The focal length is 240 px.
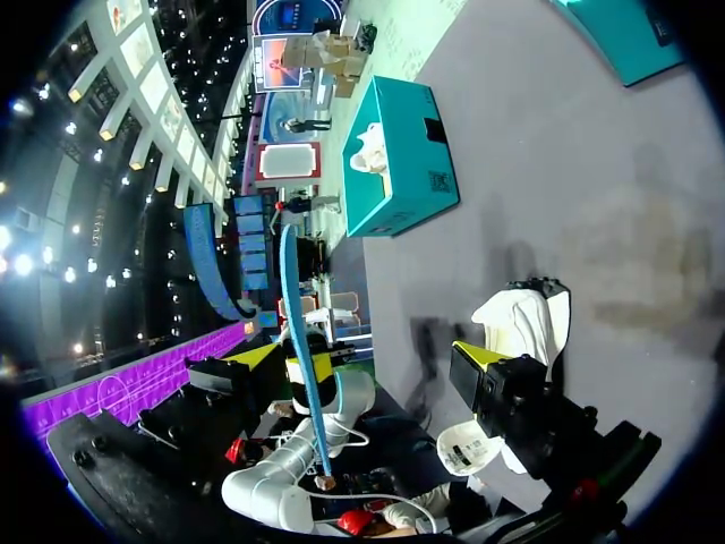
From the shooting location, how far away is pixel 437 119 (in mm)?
429

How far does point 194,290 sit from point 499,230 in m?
8.151

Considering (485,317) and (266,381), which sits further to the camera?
(485,317)

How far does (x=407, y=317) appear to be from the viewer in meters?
0.690

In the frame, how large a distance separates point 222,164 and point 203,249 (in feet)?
9.776

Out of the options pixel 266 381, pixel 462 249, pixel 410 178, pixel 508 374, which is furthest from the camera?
pixel 462 249

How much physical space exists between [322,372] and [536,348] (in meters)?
0.229

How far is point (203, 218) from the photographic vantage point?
233.89 inches

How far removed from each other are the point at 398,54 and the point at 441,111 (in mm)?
2614

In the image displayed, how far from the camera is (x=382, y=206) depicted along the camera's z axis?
429 mm

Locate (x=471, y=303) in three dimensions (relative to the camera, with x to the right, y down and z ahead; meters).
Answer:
(0.192, 0.078, 0.408)

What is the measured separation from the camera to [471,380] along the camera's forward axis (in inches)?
3.29

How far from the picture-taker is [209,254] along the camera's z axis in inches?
242.26

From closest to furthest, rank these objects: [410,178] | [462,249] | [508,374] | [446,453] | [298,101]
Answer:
[508,374], [446,453], [410,178], [462,249], [298,101]

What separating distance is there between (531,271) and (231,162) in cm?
879.9

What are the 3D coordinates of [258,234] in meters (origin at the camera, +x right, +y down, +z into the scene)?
(-3.443, -0.840, 7.032)

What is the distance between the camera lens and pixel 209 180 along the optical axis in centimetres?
640.2

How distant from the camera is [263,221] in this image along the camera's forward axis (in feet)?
23.272

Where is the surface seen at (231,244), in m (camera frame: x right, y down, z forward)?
(-4.251, -0.511, 6.652)

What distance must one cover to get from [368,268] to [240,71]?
30.164 feet

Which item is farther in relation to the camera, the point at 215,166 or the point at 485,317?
the point at 215,166

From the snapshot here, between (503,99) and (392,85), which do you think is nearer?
(503,99)

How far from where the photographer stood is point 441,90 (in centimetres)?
40.7
